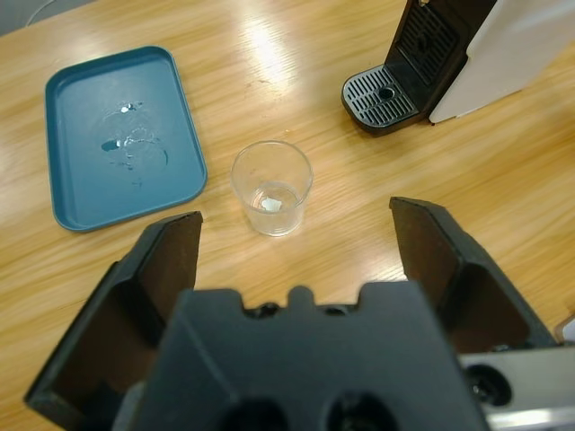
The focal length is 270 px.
Report the depth value at the spot at pixel (105, 377). [m] 0.064
Camera-to-spot at pixel (142, 96) range (m)? 0.345
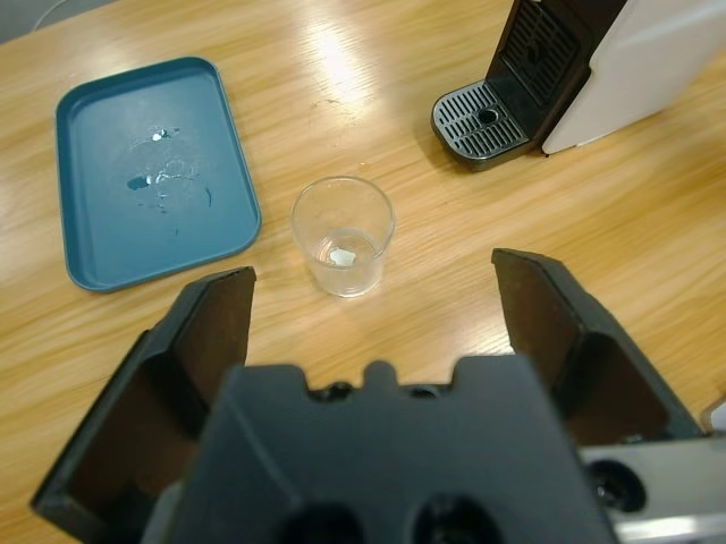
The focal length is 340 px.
Report the depth value at the spot at pixel (414, 300). [m] 0.301
Camera-to-spot at pixel (410, 92) range (m)? 0.367
